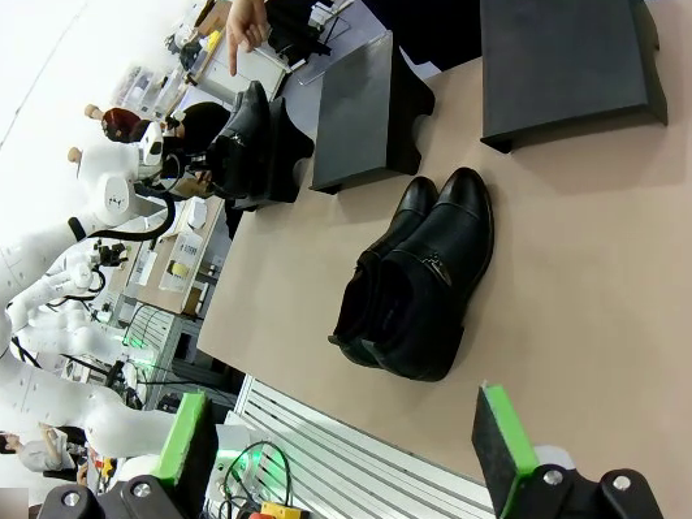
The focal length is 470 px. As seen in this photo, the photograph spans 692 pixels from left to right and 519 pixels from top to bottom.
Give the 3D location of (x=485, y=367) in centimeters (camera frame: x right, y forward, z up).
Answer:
(15.1, 48.4, -11.5)

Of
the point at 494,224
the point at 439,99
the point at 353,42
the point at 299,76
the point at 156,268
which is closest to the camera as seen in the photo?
the point at 494,224

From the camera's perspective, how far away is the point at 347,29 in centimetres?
345.8

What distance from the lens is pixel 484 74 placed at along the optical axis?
53.6 cm

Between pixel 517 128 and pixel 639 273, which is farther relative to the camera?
pixel 517 128

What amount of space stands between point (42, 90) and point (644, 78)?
541.2 cm

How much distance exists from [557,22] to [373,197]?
0.43 m

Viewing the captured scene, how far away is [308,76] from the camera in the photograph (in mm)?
3650

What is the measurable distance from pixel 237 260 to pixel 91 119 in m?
4.37

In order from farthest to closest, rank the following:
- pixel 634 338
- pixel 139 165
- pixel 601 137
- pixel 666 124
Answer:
pixel 139 165
pixel 601 137
pixel 666 124
pixel 634 338

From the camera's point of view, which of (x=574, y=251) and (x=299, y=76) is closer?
(x=574, y=251)

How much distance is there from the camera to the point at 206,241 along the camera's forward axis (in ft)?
6.69

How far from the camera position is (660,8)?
431 mm

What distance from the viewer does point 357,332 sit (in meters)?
0.53

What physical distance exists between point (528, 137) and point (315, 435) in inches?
26.43

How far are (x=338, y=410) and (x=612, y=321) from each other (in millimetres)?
398

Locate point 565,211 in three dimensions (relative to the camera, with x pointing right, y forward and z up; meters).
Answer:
(0.237, 0.472, 0.053)

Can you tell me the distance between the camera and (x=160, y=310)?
2.21 m

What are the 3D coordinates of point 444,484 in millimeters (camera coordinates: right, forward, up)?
(144, 618, -322)

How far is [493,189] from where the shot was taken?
57.2 cm

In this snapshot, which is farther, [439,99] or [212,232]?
[212,232]

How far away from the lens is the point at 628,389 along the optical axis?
0.35 meters

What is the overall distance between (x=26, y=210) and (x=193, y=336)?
3.46m
